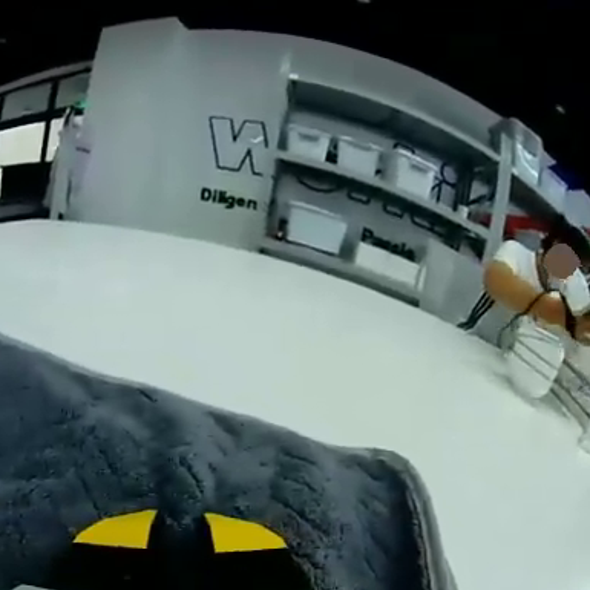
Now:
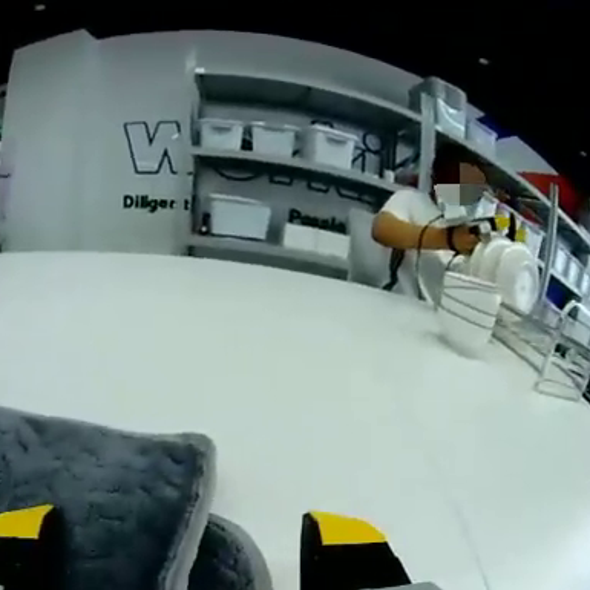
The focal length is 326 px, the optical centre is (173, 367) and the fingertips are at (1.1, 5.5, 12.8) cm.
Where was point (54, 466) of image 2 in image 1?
[267, 475]
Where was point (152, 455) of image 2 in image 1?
[354, 470]
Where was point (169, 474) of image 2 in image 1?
[372, 489]
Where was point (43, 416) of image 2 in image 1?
[229, 411]
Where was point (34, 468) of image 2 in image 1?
[247, 474]
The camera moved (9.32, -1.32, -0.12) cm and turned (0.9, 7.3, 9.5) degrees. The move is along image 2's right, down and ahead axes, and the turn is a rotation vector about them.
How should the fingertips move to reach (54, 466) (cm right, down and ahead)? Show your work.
In image 1: (267, 475)
Lens distortion: too large to triangulate
Estimated depth ≈ 15.9 cm
Right of the camera ≈ -6.3 cm
Down from the camera ≈ 5.3 cm
From the fingertips = (right, down, depth) − fingertips = (-6.3, 5.3, 15.9) − (1.1, 5.5, 12.8) = (-7.4, -0.2, 3.1) cm
Between the fingers? no
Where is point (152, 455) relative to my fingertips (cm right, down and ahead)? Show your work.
In image 1: (354, 470)
Lens distortion: too large to triangulate
Estimated depth ≈ 17.3 cm
Right of the camera = (x − centre x) × depth ÷ focal length = (152 − 173) × 17.3 ÷ 326 = -1.1 cm
Down from the camera = (y − centre y) × depth ÷ focal length = (455 − 367) × 17.3 ÷ 326 = 4.7 cm
From the fingertips = (right, down, depth) − fingertips = (-1.1, 4.7, 17.3) − (1.1, 5.5, 12.8) = (-2.2, -0.8, 4.5) cm
Between the fingers? no
